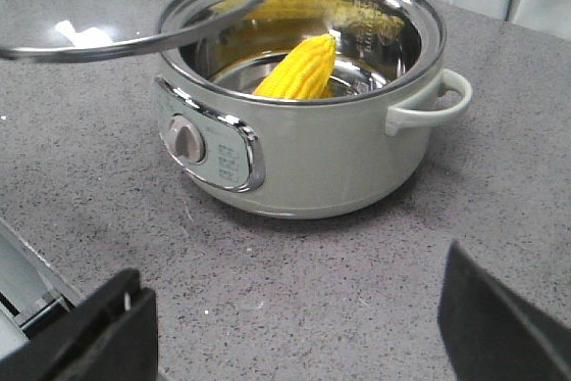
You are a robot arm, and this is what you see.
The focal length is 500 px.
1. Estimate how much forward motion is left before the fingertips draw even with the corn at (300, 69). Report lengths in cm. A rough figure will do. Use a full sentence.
Moving straight along its axis, the tool tip reaches the level of the corn at (300, 69) after 34 cm.
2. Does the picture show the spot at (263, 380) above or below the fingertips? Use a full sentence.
In the picture, the spot at (263, 380) is below the fingertips.
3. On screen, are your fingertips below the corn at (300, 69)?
Yes.
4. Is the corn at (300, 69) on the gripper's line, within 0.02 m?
yes
